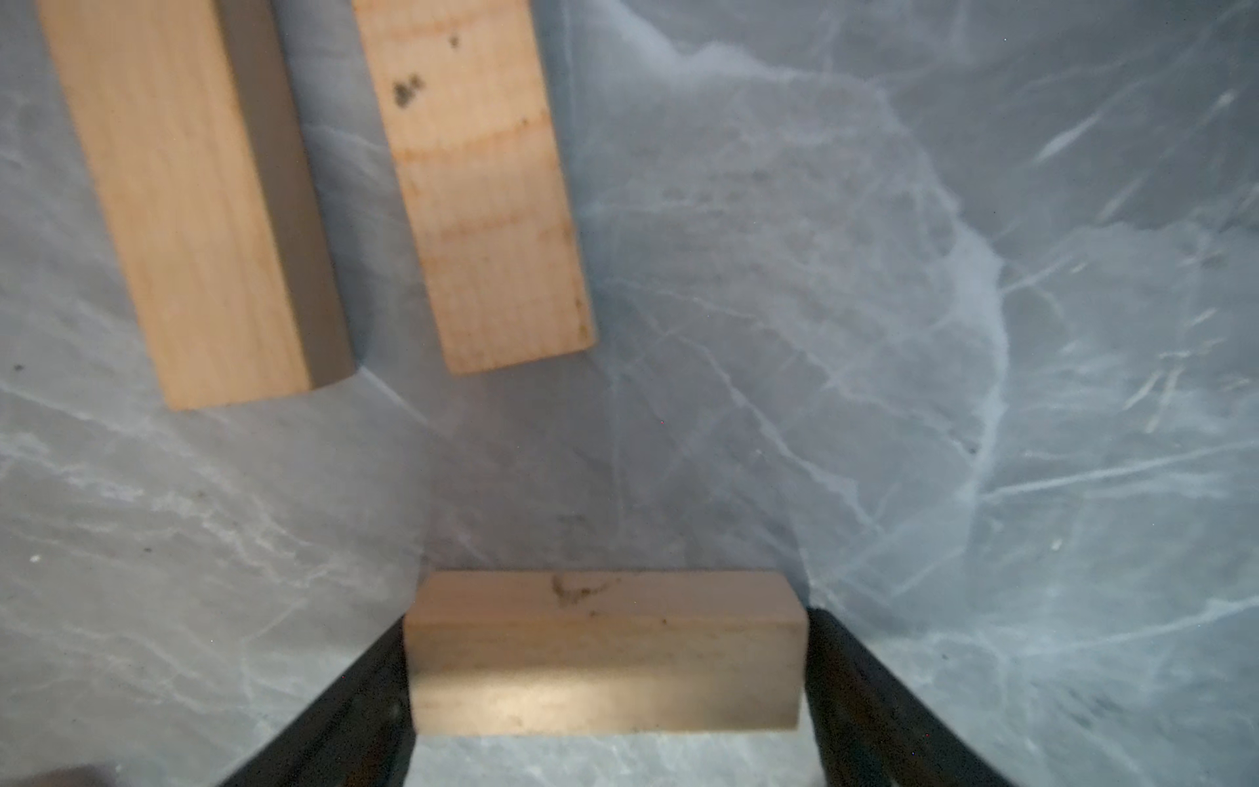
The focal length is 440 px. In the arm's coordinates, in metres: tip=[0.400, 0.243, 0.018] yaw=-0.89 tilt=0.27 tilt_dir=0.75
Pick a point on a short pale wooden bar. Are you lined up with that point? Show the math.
Short pale wooden bar: at (602, 603)
Where the gripper would land: (610, 634)
Offset right in the picture: about -0.001 m
Offset up in the picture: about 0.013 m
Picture right, in the arm's axes = (cos(yaw), sin(yaw)) = (cos(-0.89), sin(-0.89)) = (0.629, -0.777)
Picture up, in the arm's axes = (-sin(yaw), cos(yaw)) = (0.777, 0.629)
Move = offset right * picture right + offset up * picture up = -0.001 * (0.629, -0.777) + 0.013 * (0.777, 0.629) = (0.009, 0.009) m
Target = tip + move = (0.400, 0.243) + (0.009, 0.009) = (0.409, 0.252) m
Distance to move = sqrt(0.009^2 + 0.009^2) = 0.013 m
Lined up (within 0.02 m)? 0.013 < 0.02, so yes
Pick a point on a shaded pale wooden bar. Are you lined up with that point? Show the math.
Shaded pale wooden bar: at (197, 204)
Where the gripper would land: (610, 634)
Offset right in the picture: about -0.061 m
Offset up in the picture: about 0.079 m
Picture right, in the arm's axes = (cos(yaw), sin(yaw)) = (cos(-0.89), sin(-0.89)) = (0.629, -0.777)
Picture up, in the arm's axes = (-sin(yaw), cos(yaw)) = (0.777, 0.629)
Move = offset right * picture right + offset up * picture up = -0.061 * (0.629, -0.777) + 0.079 * (0.777, 0.629) = (0.023, 0.097) m
Target = tip + move = (0.400, 0.243) + (0.023, 0.097) = (0.423, 0.340) m
Distance to move = sqrt(0.023^2 + 0.097^2) = 0.100 m
Lined up (within 0.02 m)? 0.100 >= 0.02, so no
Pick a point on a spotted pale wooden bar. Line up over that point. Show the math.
Spotted pale wooden bar: at (484, 191)
Where the gripper would land: (610, 634)
Offset right in the picture: about -0.019 m
Offset up in the picture: about 0.081 m
Picture right, in the arm's axes = (cos(yaw), sin(yaw)) = (cos(-0.89), sin(-0.89)) = (0.629, -0.777)
Picture up, in the arm's axes = (-sin(yaw), cos(yaw)) = (0.777, 0.629)
Move = offset right * picture right + offset up * picture up = -0.019 * (0.629, -0.777) + 0.081 * (0.777, 0.629) = (0.051, 0.066) m
Target = tip + move = (0.400, 0.243) + (0.051, 0.066) = (0.451, 0.309) m
Distance to move = sqrt(0.051^2 + 0.066^2) = 0.083 m
Lined up to begin with (within 0.02 m)? 0.083 >= 0.02, so no
